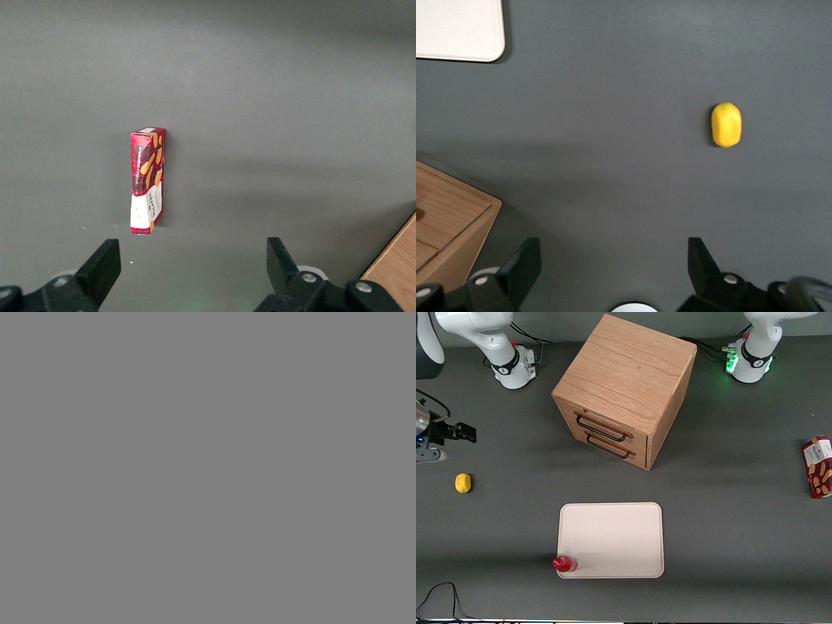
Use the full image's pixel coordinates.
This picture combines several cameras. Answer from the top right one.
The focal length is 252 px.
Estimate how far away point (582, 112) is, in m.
0.468
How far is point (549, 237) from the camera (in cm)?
55.1
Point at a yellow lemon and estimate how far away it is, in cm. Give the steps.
Location: (725, 124)
Opposite edges: (726, 102), (726, 147)
Size in the image = 147 - 102 = 45 px
Actual size ~ 8.0 cm
Depth = focal length * actual size / size in the image = 252 * 8.0 / 45 = 44.8 cm
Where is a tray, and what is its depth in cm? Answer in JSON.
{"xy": [461, 32], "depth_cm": 42.0}
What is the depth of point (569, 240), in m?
0.553
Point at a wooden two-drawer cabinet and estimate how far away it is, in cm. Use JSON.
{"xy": [446, 218], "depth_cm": 41.2}
